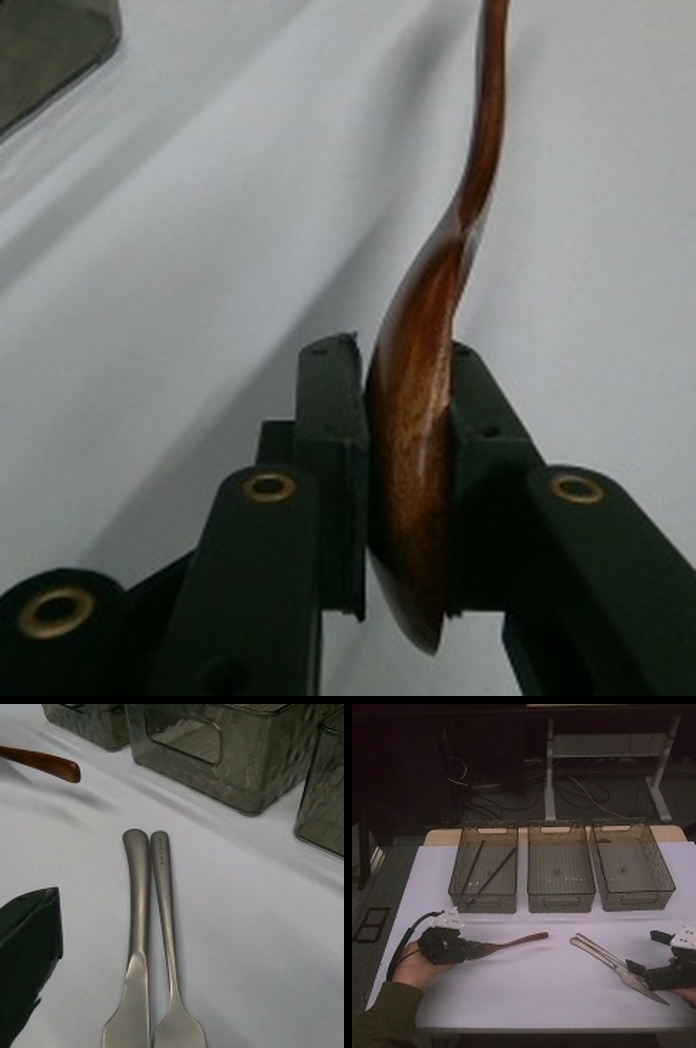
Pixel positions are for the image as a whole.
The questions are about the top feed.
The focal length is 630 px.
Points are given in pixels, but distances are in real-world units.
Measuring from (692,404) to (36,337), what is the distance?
0.154 m

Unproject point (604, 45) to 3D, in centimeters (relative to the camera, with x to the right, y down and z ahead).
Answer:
(8.4, -10.0, 20.8)

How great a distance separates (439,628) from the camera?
80mm

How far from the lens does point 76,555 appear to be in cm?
11.8

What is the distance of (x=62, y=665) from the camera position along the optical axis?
0.167 ft

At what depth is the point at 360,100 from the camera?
180 millimetres

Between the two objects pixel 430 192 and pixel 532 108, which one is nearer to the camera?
pixel 430 192

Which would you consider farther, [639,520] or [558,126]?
[558,126]

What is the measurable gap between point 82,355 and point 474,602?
97 mm

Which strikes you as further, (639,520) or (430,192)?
(430,192)

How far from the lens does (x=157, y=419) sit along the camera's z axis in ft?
0.434

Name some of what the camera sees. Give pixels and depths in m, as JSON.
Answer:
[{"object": "wooden spoon", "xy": [424, 404], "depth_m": 0.085}]

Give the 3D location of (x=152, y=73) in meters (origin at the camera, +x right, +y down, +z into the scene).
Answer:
(-0.054, -0.076, 0.172)

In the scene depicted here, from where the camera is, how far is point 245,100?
0.568ft

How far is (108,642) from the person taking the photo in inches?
2.11

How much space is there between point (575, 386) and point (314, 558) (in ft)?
0.358

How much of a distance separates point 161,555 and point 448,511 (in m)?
0.067

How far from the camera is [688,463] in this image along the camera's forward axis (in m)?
0.149
